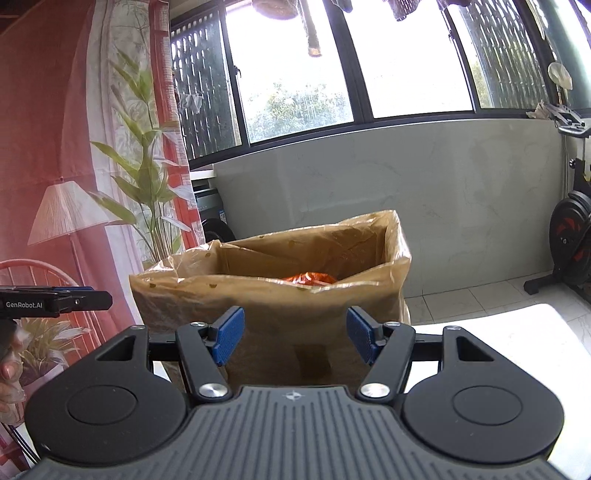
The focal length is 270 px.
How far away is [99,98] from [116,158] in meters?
0.194

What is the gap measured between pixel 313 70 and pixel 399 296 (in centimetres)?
167.7

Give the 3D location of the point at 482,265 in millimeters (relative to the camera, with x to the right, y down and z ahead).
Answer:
(1148, 126, 1395)

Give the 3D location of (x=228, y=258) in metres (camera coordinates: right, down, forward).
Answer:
(-0.108, 0.023, 0.449)

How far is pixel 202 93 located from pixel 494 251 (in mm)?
2192

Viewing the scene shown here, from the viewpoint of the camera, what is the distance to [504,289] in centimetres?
128.2

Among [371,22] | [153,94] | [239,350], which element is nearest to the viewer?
[239,350]

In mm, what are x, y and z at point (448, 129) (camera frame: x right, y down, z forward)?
(846, -627, 1245)

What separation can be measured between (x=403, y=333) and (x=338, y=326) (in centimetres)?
11.5

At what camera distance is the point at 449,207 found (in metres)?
1.362

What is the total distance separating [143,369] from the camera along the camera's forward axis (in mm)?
60

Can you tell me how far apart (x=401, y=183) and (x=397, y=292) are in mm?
1362

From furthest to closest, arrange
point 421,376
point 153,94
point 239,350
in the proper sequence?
1. point 153,94
2. point 421,376
3. point 239,350

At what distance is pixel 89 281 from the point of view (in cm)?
52.4

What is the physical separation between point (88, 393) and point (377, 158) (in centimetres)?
151.1

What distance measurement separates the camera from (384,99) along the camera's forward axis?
1.416 meters

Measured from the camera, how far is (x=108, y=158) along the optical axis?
1.939 ft

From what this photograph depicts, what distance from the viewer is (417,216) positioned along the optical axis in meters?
1.420

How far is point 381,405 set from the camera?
2.03 inches

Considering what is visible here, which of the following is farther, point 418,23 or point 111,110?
point 418,23

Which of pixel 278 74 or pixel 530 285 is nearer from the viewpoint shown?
pixel 530 285

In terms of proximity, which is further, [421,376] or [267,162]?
[267,162]

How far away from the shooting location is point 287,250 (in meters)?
0.415
